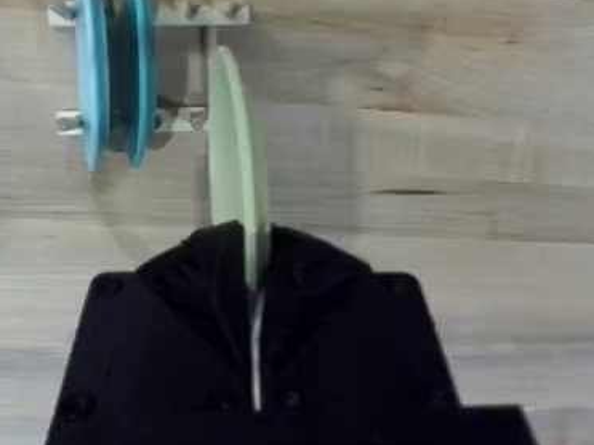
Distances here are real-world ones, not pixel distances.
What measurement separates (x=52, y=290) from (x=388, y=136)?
0.857 ft

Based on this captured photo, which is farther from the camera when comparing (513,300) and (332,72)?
(513,300)

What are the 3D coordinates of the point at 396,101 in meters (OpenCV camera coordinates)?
(0.070, -0.087, 0.423)

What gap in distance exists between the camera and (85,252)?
395mm

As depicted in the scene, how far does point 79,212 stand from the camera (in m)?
0.39

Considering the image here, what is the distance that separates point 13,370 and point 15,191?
0.13 m

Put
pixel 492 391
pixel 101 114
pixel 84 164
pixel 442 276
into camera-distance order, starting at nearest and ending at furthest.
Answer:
pixel 101 114 < pixel 84 164 < pixel 442 276 < pixel 492 391

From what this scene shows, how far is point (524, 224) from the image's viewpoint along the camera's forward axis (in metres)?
0.47

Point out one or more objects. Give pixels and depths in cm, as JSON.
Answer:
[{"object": "dish rack", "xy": [149, 13], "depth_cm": 28.8}]

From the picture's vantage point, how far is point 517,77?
44.1 centimetres

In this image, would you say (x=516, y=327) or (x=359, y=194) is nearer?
(x=359, y=194)

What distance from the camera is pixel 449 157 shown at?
0.44 metres

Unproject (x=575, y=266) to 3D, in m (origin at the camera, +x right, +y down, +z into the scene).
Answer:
(0.220, 0.034, 0.487)

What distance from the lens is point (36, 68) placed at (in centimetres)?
36.2

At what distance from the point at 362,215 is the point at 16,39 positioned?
0.27 m

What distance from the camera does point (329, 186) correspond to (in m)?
0.43

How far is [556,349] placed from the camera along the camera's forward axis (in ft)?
1.64

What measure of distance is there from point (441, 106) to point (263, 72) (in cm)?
13.3
